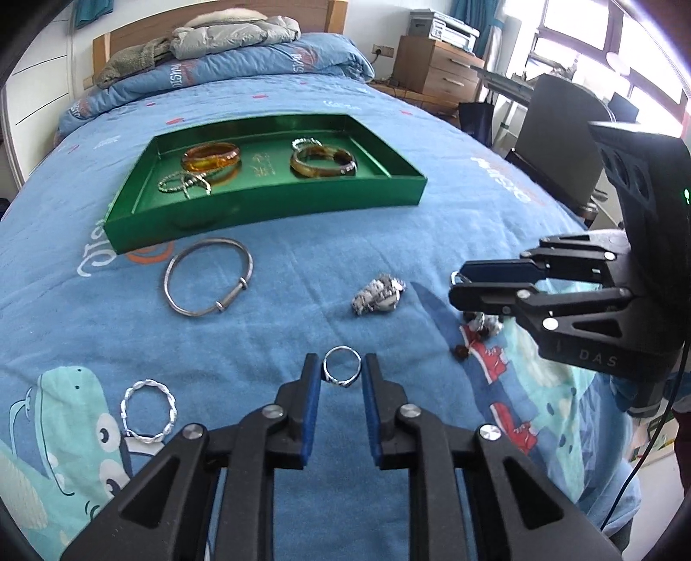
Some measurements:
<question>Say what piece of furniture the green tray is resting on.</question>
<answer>On the bed.</answer>
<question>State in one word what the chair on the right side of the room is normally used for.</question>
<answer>Sitting</answer>
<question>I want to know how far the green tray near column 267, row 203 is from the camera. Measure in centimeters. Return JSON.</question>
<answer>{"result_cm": 19.9}</answer>
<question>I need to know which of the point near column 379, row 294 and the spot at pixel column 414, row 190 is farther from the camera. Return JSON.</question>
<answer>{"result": "spot at pixel column 414, row 190"}</answer>
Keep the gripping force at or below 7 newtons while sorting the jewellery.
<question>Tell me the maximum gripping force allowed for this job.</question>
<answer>The maximum gripping force allowed is 7 newtons.</answer>
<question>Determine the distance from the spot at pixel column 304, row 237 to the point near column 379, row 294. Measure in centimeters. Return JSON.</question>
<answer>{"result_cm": 7.8}</answer>
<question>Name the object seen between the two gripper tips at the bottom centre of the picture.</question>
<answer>It is a small silver ring.</answer>
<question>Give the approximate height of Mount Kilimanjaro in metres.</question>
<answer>Mount Kilimanjaro is about 5,895 metres tall.</answer>
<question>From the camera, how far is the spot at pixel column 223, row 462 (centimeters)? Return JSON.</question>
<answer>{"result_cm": 6.4}</answer>
